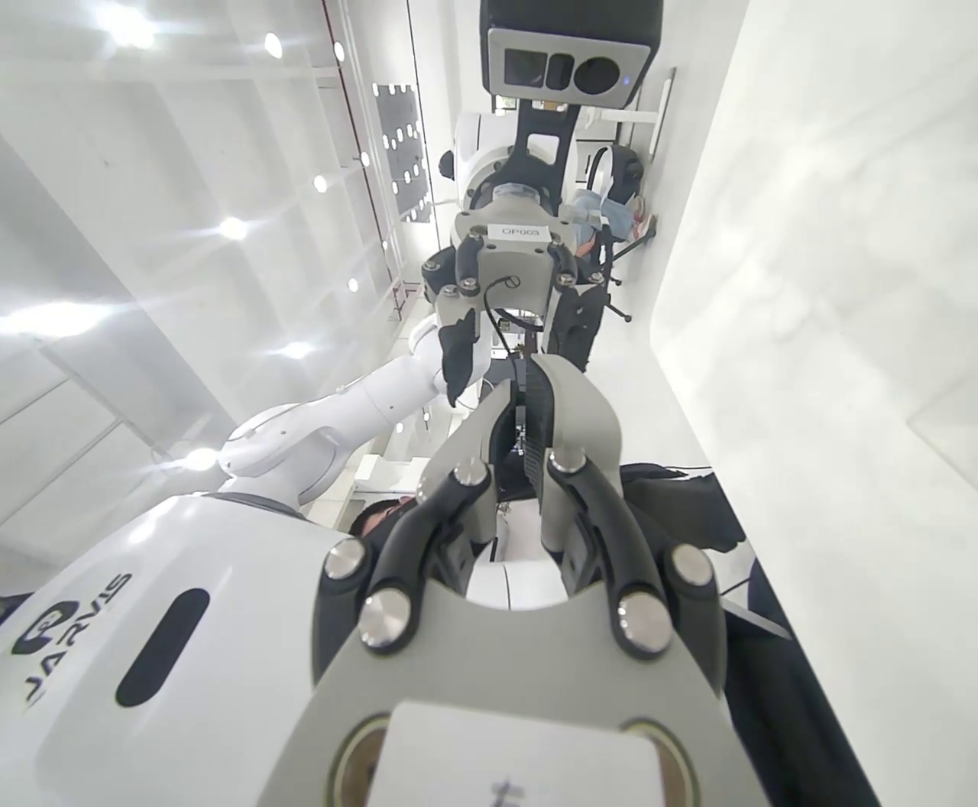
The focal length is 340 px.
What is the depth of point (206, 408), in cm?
375.0
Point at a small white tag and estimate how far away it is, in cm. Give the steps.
Position in the image: (443, 755)
Edges: (381, 754), (655, 754)
Apparent span = 655 - 381 = 274 px
Actual span ~ 3.8 cm
Distance from the camera = focal length * actual span / apparent span = 340 * 3.8 / 274 = 4.7 cm
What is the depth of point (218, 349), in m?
3.731
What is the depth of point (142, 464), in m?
3.301
